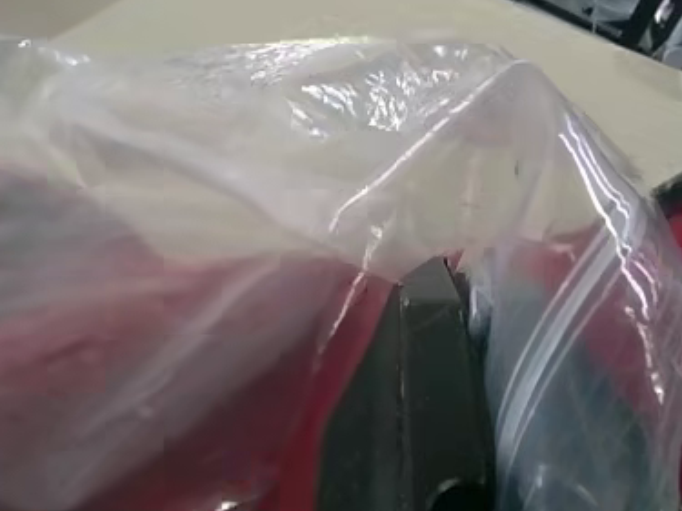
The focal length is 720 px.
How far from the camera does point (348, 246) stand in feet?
0.367

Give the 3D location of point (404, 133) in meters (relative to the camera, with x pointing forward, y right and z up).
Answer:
(0.118, 0.011, 0.020)

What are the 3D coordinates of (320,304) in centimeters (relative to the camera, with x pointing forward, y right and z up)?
(10.9, -0.3, -0.7)

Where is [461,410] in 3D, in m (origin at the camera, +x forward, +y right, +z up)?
(0.063, 0.011, -0.014)

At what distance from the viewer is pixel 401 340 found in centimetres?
7.2

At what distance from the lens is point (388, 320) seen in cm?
7.7

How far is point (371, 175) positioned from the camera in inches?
4.58

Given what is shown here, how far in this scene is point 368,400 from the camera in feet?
0.221

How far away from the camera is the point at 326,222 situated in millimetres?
115

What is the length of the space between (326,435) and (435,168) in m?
0.057

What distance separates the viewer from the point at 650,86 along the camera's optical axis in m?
0.530

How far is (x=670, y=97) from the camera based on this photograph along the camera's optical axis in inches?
20.67

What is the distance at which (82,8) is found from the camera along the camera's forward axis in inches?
14.36
